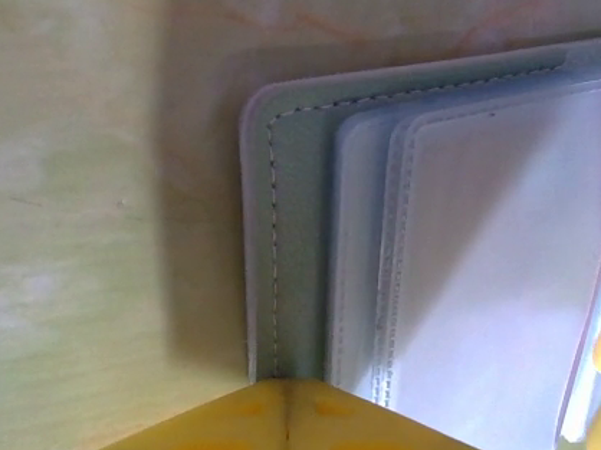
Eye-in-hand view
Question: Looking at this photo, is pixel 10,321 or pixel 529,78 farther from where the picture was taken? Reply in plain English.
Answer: Pixel 529,78 is farther.

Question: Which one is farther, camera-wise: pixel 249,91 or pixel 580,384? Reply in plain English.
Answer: It would be pixel 580,384.

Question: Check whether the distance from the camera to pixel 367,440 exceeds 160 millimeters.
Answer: No

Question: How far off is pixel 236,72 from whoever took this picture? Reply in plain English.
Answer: 71 millimeters from the camera.

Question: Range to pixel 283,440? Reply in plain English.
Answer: Close to 72 millimeters.

